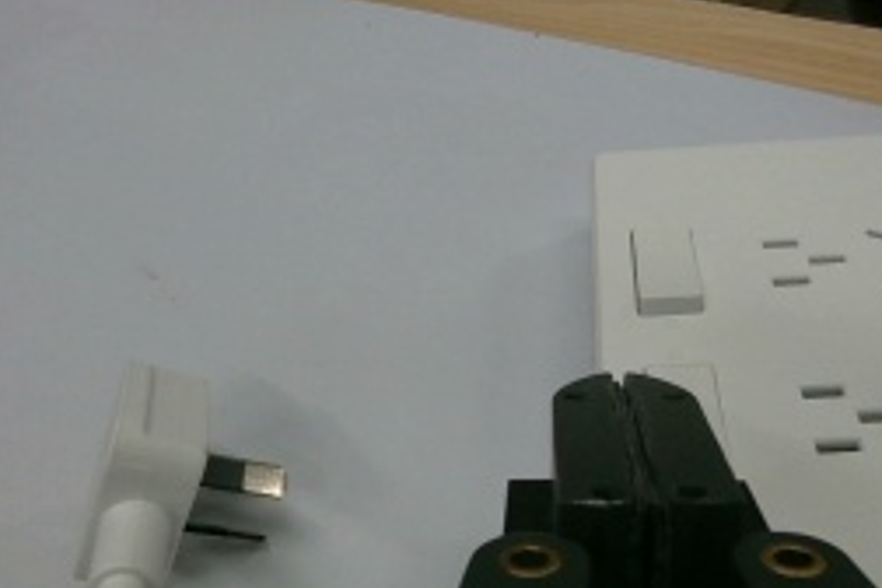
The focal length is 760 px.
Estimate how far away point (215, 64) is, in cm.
31.7
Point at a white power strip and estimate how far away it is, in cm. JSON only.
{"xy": [862, 404], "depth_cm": 14.0}
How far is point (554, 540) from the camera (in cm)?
7.5
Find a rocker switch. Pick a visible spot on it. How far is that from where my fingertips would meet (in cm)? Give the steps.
Where the fingertips would meet: at (611, 432), depth: about 11.2 cm
Rocker switch: at (666, 271), depth: about 16.6 cm
Ahead = object depth - fingertip depth = 16.6 - 11.2 = 5.4 cm
Right of the fingertips: about 1.6 cm
Down from the fingertips: about -3.2 cm
Total distance = sqrt(ahead^2 + right^2 + down^2) = sqrt(5.4^2 + 1.6^2 + (-3.2)^2) = 6.5 cm
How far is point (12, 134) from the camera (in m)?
0.292
